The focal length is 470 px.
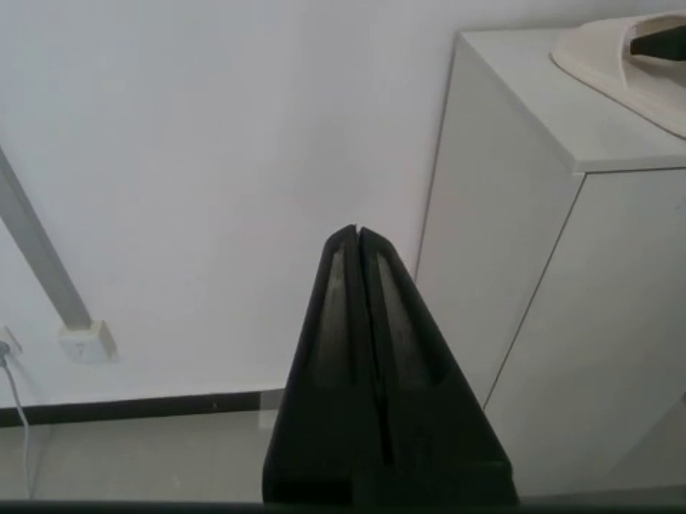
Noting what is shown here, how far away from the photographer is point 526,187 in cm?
36.5

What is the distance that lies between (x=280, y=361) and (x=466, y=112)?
551 millimetres

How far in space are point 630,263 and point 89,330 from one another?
71.5cm

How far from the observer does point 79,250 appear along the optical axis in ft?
2.043

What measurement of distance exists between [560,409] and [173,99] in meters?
0.531

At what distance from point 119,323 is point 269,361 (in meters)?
0.265

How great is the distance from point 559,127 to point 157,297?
58.7cm

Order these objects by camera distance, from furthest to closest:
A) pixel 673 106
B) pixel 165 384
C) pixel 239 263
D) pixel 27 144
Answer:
pixel 165 384, pixel 239 263, pixel 27 144, pixel 673 106

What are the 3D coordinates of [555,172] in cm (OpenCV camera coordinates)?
(14.3, -5.7, 32.5)

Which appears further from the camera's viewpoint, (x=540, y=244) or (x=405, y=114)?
(x=405, y=114)

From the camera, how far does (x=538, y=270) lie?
0.358 meters

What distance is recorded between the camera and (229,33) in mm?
464

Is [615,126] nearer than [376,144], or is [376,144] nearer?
[615,126]

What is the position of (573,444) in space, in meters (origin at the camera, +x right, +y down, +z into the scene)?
(0.286, 0.234, 0.593)

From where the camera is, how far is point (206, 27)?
45.8 centimetres

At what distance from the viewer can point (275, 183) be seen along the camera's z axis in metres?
0.589

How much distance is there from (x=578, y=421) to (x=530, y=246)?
0.947 ft

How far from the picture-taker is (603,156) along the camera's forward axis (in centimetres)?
29.6

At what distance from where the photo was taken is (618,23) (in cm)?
37.8

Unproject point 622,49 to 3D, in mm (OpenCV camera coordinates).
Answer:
(211, -158, 366)

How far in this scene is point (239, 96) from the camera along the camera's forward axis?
0.507m

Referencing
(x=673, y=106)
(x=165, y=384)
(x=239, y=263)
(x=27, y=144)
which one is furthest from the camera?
(x=165, y=384)

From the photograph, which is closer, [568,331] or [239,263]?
[568,331]
